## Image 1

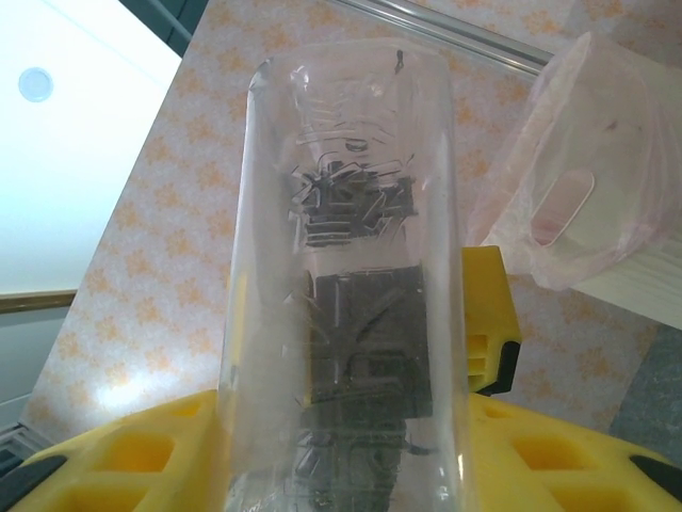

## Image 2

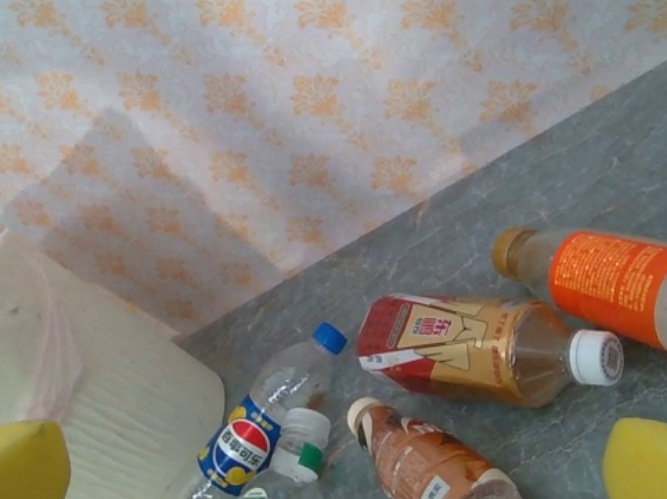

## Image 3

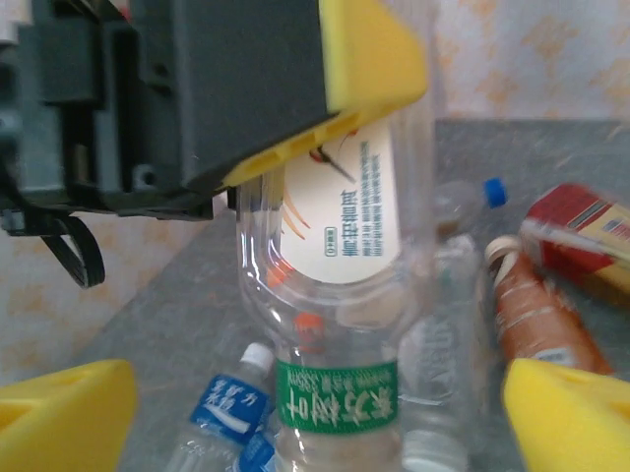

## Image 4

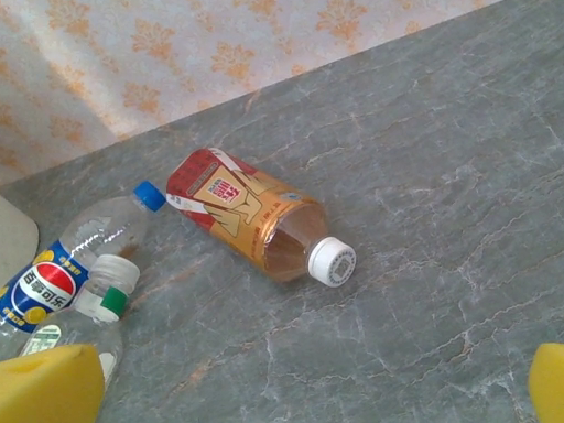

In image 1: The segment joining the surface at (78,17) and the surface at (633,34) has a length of 125.7 centimeters.
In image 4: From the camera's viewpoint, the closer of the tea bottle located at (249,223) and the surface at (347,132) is the tea bottle located at (249,223).
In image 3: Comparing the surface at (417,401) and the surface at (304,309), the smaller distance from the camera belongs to the surface at (304,309).
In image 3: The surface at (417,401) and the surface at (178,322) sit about 39.6 centimeters from each other.
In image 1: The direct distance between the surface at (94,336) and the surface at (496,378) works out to 83.7 centimeters.
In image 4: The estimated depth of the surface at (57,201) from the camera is 60.3 centimeters.
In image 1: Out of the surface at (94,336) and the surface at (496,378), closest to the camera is the surface at (496,378).
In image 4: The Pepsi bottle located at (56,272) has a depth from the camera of 40.4 centimeters.
